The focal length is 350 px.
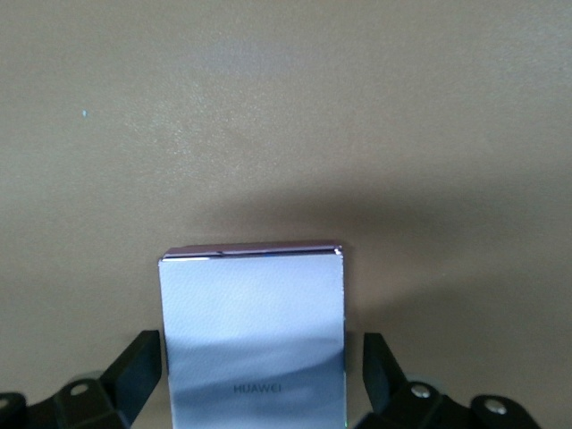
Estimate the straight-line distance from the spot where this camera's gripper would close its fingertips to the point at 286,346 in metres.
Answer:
0.03

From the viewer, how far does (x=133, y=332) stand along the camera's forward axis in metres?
0.16

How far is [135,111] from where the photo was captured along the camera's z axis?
0.476ft

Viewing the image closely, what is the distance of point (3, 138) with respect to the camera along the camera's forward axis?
0.487ft

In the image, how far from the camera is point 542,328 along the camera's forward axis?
5.87 inches

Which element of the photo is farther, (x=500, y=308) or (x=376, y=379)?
(x=500, y=308)

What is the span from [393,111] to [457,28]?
0.04m

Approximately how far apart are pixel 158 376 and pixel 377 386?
91 millimetres

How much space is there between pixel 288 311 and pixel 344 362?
0.106 feet

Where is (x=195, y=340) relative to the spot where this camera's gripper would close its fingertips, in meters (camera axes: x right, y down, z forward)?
(-0.027, -0.010, -0.025)

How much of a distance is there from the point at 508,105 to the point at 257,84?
4.05 inches

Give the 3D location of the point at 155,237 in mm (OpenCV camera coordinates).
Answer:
(-58, 9, 151)

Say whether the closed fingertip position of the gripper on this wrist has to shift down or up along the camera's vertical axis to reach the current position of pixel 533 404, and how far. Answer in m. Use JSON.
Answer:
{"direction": "down", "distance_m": 0.024}

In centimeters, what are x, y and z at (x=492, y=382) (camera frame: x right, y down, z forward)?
(9.1, 7.4, 15.2)

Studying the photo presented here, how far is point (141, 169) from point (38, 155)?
0.05 meters

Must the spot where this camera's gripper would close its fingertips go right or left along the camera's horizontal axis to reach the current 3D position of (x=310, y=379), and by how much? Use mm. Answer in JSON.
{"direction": "right", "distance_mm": 20}

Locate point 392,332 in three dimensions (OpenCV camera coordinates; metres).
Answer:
(0.046, 0.051, 0.151)

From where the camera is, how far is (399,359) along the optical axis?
15.3cm

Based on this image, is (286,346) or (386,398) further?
(286,346)

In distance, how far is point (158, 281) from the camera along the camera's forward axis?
0.15 m

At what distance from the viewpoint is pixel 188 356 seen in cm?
13.9

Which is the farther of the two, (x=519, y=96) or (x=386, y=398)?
(x=519, y=96)

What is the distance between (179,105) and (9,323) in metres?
0.13

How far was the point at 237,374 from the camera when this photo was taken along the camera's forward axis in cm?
14.0

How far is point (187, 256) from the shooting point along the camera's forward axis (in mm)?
136
